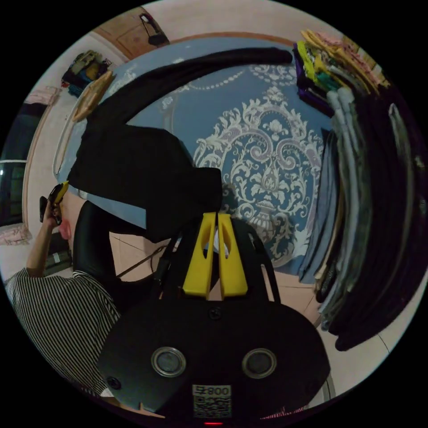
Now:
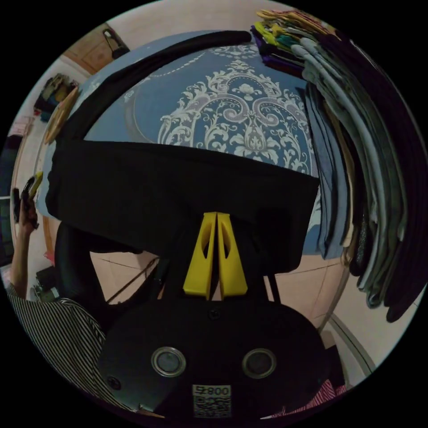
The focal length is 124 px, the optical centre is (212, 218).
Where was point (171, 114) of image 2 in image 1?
[206, 139]
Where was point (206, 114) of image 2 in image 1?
[236, 148]
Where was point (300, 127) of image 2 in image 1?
[312, 173]
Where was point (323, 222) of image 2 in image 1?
[306, 255]
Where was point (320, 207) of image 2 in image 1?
[308, 242]
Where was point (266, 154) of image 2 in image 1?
[276, 194]
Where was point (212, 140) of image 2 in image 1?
[236, 174]
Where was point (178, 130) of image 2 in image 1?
[211, 158]
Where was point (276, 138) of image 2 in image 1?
[288, 181]
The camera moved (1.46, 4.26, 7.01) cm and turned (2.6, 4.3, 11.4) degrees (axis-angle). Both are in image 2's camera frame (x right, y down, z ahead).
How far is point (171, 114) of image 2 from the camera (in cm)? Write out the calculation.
Same point in image 1: (206, 139)
Lens distortion: too large to triangulate
Estimated depth ~ 18.6 cm
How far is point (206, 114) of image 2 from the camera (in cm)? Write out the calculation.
Same point in image 1: (236, 148)
Lens distortion: too large to triangulate
Estimated depth ~ 18.0 cm
